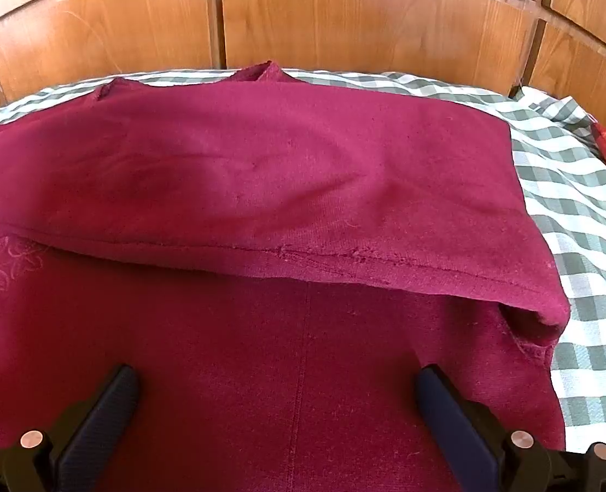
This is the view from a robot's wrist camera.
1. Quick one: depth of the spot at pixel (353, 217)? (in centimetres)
12.1 cm
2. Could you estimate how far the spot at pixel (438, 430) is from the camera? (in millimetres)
85 mm
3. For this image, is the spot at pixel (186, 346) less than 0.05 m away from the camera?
no
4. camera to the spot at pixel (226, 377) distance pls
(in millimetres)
100 mm
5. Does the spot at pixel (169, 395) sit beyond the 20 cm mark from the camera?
no
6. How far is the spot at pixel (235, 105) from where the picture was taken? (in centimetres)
15.6 cm
